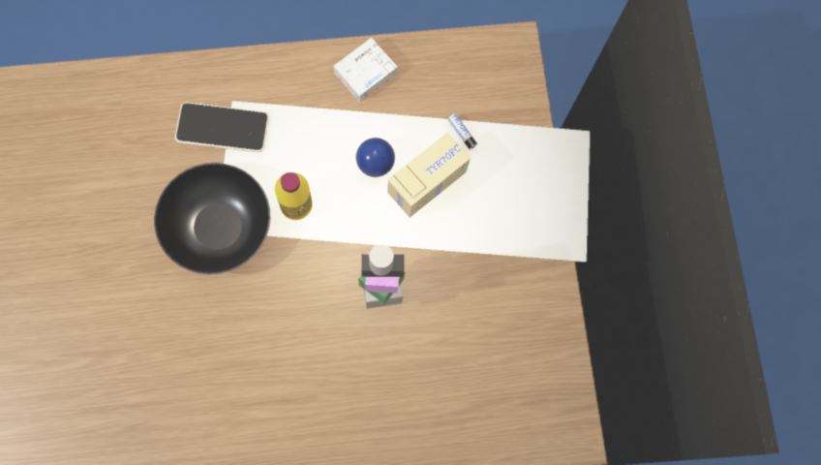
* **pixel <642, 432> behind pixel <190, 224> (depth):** 0.29 metres
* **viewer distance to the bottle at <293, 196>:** 1.49 metres
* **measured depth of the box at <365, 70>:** 1.63 metres
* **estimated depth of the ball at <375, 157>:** 1.56 metres
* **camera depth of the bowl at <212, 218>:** 1.58 metres
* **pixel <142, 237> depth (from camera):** 1.57 metres
